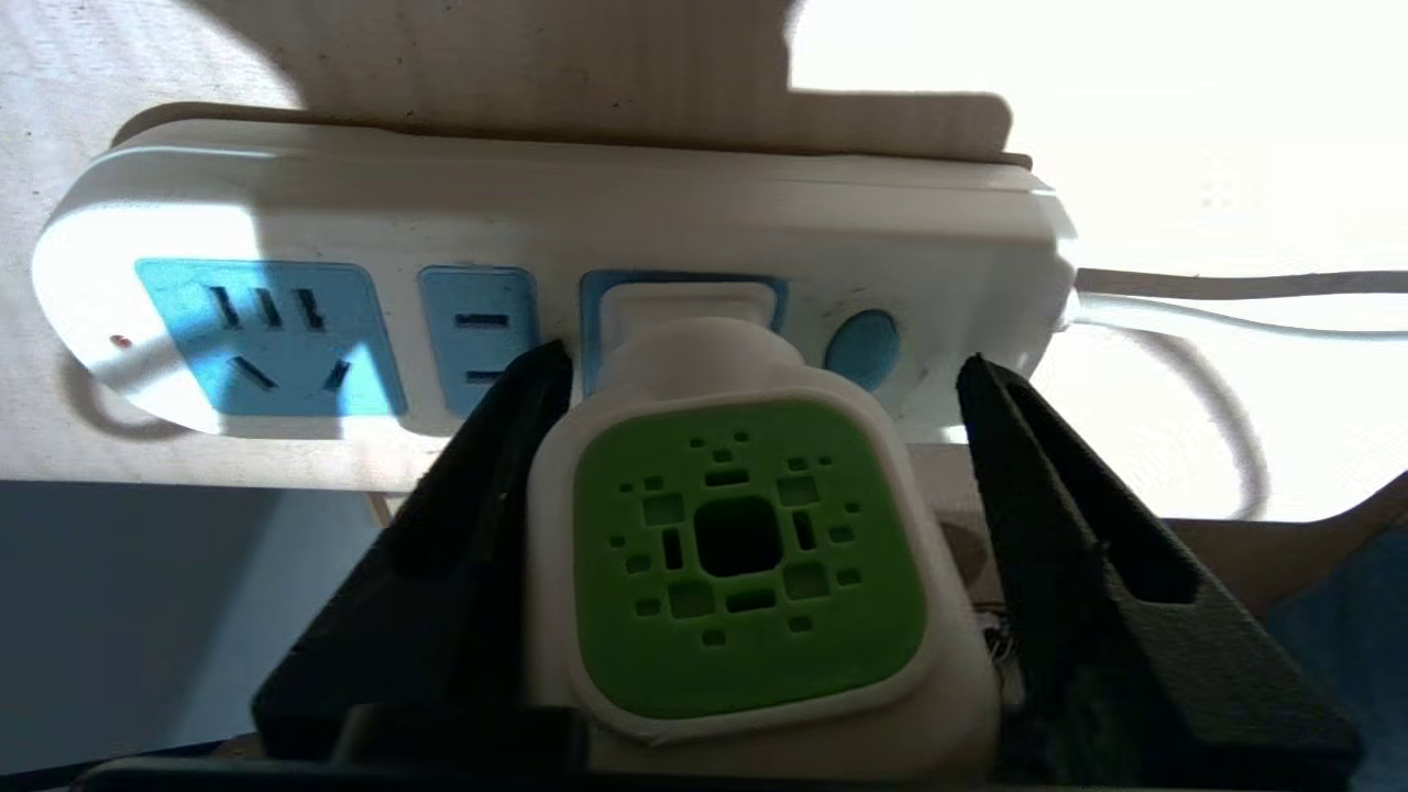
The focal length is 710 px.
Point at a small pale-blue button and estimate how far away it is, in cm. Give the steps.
Pixel: (862, 349)
Edge pixels: (837, 330), (897, 361)
Span in pixels = √((897 − 837)² + (361 − 330)²) = 68 px
True span ≈ 1.3 cm
Distance from the camera = focal length × true span ÷ span in pixels = 710 × 1.3 ÷ 68 = 13.6 cm
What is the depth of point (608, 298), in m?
0.123
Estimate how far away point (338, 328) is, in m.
0.127
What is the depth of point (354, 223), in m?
0.114
